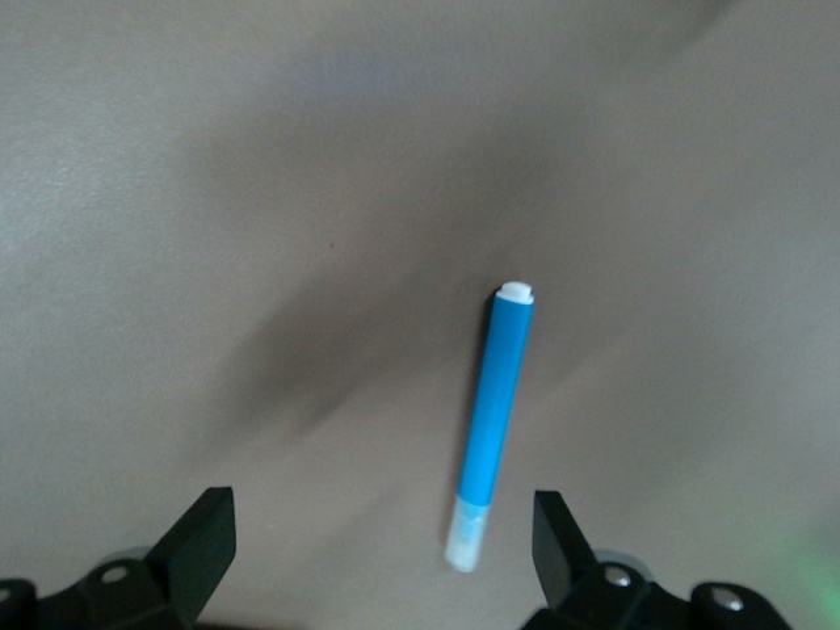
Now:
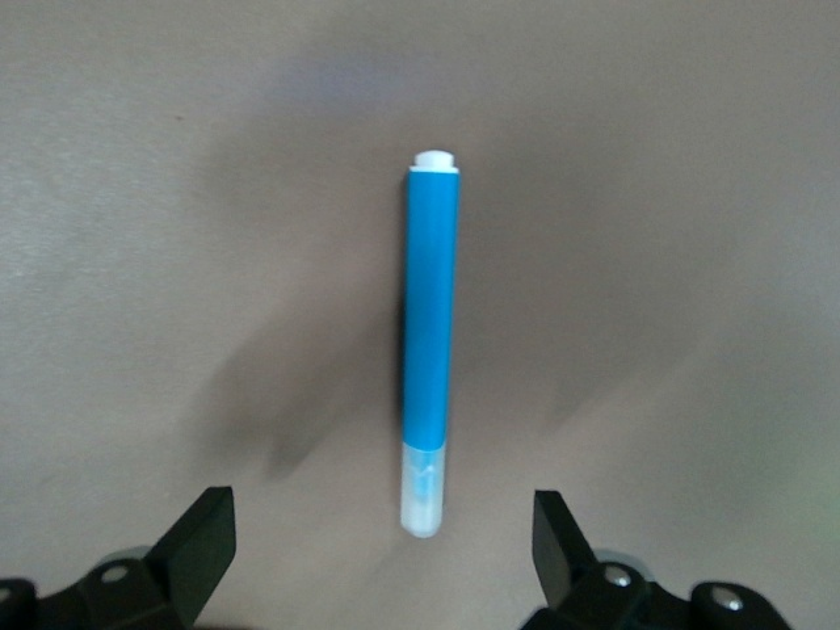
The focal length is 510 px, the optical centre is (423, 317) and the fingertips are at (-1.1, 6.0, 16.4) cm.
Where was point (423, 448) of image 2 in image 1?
[474, 503]
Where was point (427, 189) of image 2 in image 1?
[510, 315]
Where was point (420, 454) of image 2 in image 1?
[471, 508]
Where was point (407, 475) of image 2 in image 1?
[456, 521]
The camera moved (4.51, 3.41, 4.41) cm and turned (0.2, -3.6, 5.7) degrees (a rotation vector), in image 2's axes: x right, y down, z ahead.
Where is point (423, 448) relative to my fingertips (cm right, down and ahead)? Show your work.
Same point in image 1: (474, 503)
Lens distortion: small
Corrected for the turn = (474, 503) rotated by (-0.2, 3.6, -5.7) degrees = (525, 499)
Shift in x = 525 - 423 = 102 px
Pixels from centre = 525 - 423 = 102 px
Depth = (focal length * move right - pixels from centre * move ahead) / shift = (510 * 4.51 - 102 * 4.41) / 102 = (2300.1 - 449.82) / 102 = 1850.28 / 102 = 18.1 cm
Right of the camera = (x - centre x) * depth / focal length = (423 - 423) * 18.1 / 510 = 0.0 cm
Down from the camera = (y - centre y) * depth / focal length = (448 - 317) * 18.1 / 510 = 4.6 cm
Offset = (right, down, depth) - fingertips = (0.0, 4.6, 18.1) - (-1.1, 6.0, 16.4) = (1.1, -1.4, 1.7) cm
Between the fingers? no
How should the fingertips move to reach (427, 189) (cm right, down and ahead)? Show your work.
Same point in image 1: (510, 315)
Lens distortion: small
Corrected for the turn = (510, 315) rotated by (-0.2, 3.6, -5.7) degrees = (543, 306)
Shift in y = 306 - 189 = 117 px
Pixels from centre = 306 - 317 = -11 px
Depth = (focal length * move down - pixels from centre * move ahead) / shift = (510 * 3.41 - (-11) * 4.41) / 117 = (1739.1 - (-48.51)) / 117 = 1787.61 / 117 = 15.3 cm
Right of the camera = (x - centre x) * depth / focal length = (427 - 423) * 15.3 / 510 = 0.1 cm
Down from the camera = (y - centre y) * depth / focal length = (189 - 317) * 15.3 / 510 = -3.8 cm
Offset = (right, down, depth) - fingertips = (0.1, -3.8, 15.3) - (-1.1, 6.0, 16.4) = (1.2, -9.8, -1.1) cm
Between the fingers? no
